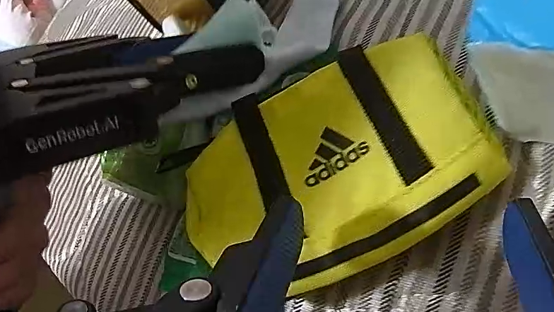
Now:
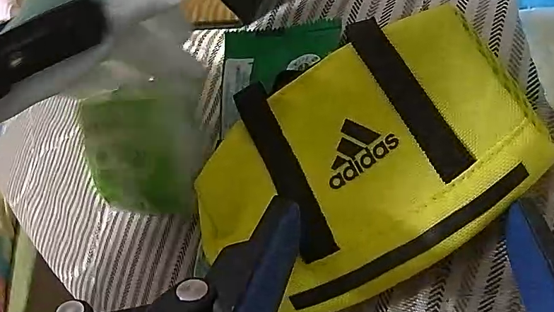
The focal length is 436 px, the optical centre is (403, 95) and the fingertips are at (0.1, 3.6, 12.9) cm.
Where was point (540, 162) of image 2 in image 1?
[492, 175]
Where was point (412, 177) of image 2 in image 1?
[378, 180]
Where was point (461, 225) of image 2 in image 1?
[415, 225]
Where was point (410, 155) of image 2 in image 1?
[378, 160]
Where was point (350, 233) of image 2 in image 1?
[318, 227]
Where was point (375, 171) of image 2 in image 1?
[346, 173]
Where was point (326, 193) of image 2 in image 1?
[301, 190]
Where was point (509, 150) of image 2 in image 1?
[463, 161]
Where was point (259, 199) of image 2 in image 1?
[242, 194]
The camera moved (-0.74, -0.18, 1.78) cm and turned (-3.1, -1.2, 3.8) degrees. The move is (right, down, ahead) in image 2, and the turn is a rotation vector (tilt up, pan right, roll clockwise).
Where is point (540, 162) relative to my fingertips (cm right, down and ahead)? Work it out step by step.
In image 1: (492, 175)
Lens distortion: too large to triangulate
Depth by eye ≈ 11.7 cm
Right of the camera ≈ 3.8 cm
Down from the camera ≈ 1.9 cm
Offset = (right, down, depth) - fingertips = (3.8, 1.9, 11.7) - (0.1, 3.6, 12.9) = (3.7, -1.7, -1.2) cm
If I closed now, would that point be between the fingertips? no
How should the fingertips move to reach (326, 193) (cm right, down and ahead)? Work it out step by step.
In image 1: (301, 190)
Lens distortion: too large to triangulate
Depth by eye ≈ 12.7 cm
Right of the camera = (x - centre x) · depth / focal length = (326 - 403) · 12.7 / 436 = -2.2 cm
Down from the camera = (y - centre y) · depth / focal length = (193 - 95) · 12.7 / 436 = 2.9 cm
Offset = (right, down, depth) - fingertips = (-2.2, 2.9, 12.7) - (0.1, 3.6, 12.9) = (-2.3, -0.7, -0.2) cm
If I closed now, would that point be between the fingertips? maybe
